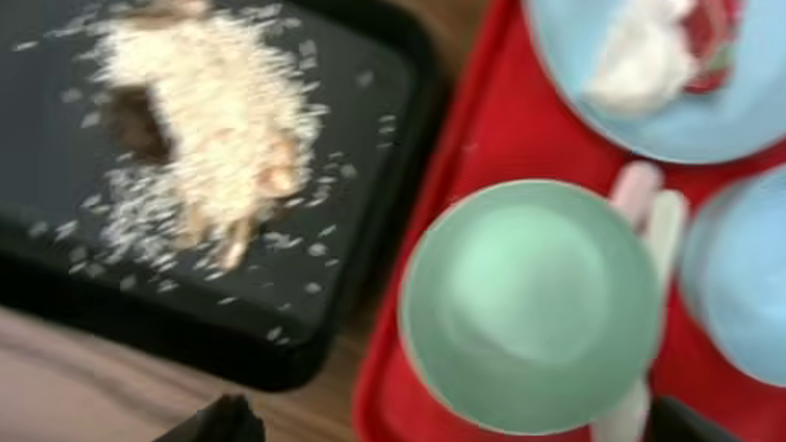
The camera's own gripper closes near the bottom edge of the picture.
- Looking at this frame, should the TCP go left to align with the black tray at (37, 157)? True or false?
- true
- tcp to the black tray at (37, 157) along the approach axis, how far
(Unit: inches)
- Roughly 6.7 inches ahead of the tips.
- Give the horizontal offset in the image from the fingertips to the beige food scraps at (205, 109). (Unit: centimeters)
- For the beige food scraps at (205, 109): 12.0 centimeters left.
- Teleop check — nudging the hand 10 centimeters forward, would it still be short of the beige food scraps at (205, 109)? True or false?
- true
